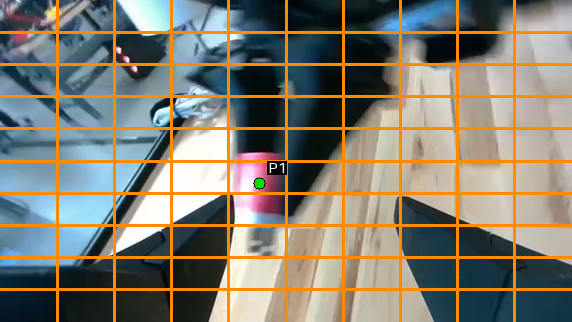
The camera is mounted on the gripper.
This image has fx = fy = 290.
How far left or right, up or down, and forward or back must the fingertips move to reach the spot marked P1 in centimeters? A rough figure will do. Looks like 2 centimetres to the left, 0 centimetres up and 2 centimetres forward.
